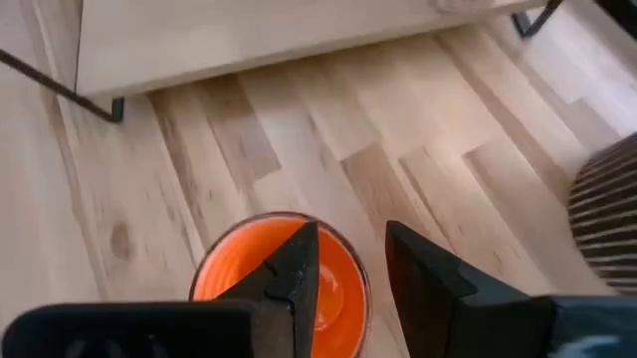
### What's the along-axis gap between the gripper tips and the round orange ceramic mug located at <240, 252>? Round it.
2 in or so.

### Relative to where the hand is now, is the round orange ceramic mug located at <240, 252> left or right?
Left, that's it.

